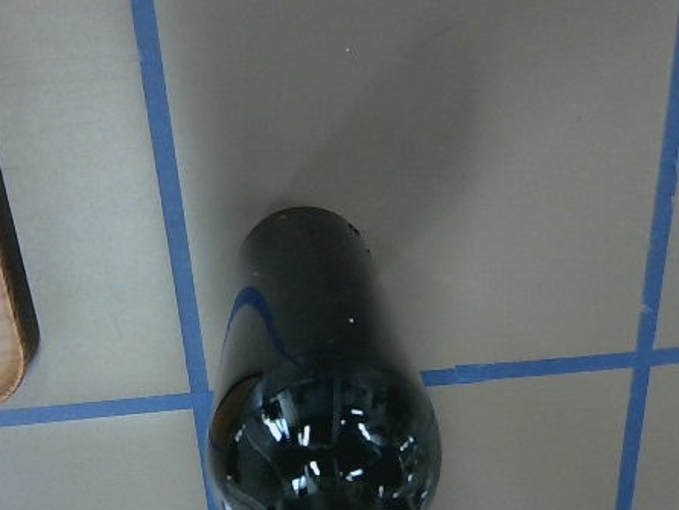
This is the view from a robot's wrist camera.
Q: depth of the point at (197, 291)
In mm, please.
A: 355 millimeters
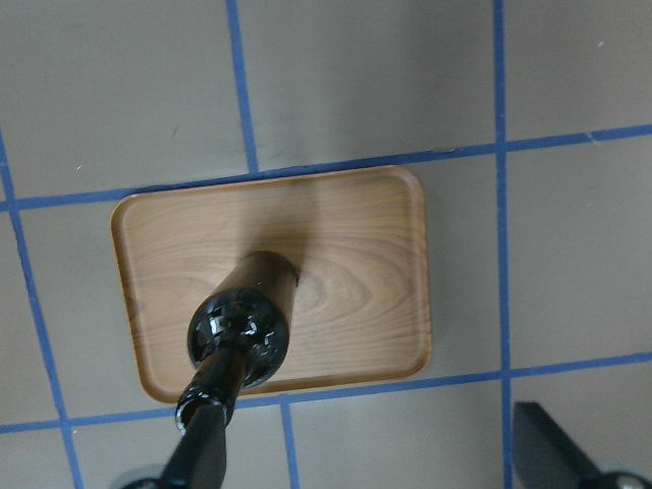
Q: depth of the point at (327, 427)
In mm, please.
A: 522 millimeters
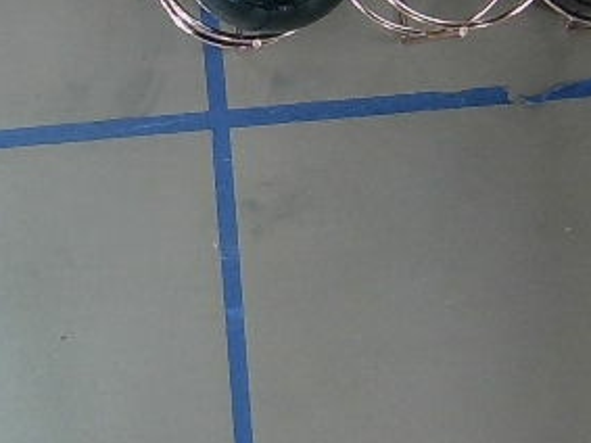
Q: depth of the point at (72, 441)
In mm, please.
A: 526 millimeters
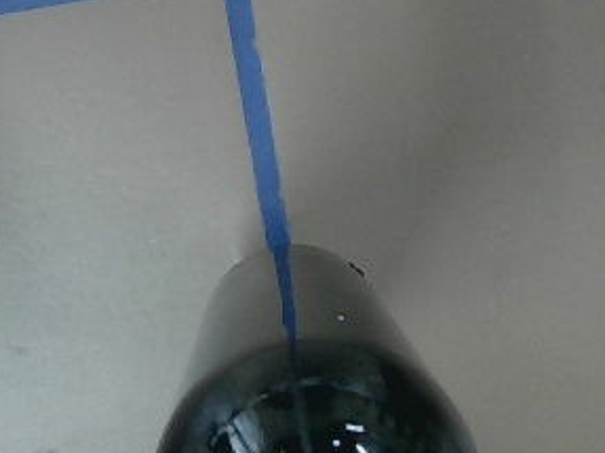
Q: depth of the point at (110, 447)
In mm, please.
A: 404 millimeters
